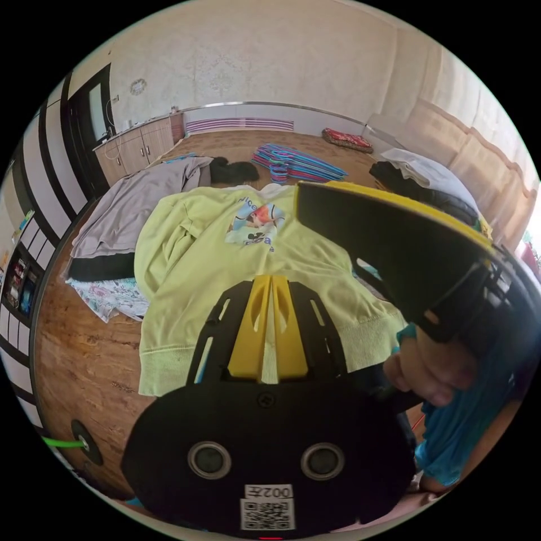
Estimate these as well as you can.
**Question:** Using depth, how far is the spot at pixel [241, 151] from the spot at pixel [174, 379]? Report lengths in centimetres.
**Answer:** Approximately 114.8 centimetres.

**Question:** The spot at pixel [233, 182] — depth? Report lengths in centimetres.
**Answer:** Approximately 54.1 centimetres.

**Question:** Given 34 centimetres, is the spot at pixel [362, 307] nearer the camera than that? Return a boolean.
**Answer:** True

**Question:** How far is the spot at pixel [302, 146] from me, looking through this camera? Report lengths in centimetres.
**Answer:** Approximately 105.6 centimetres.

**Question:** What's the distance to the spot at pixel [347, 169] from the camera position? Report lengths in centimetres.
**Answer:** Approximately 83.0 centimetres.

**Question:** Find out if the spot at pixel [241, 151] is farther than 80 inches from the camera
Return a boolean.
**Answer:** False

